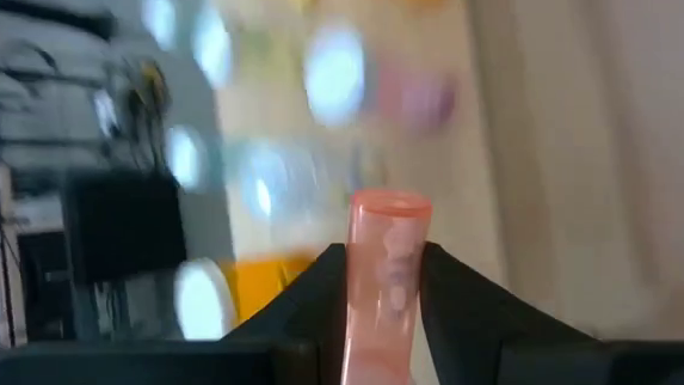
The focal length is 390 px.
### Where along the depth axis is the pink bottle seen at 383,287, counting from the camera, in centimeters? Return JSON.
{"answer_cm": 9.6}

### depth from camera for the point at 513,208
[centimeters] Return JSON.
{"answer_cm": 28.5}

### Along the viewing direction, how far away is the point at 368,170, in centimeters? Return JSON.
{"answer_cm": 19.0}

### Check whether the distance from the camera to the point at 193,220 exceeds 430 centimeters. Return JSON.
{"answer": false}

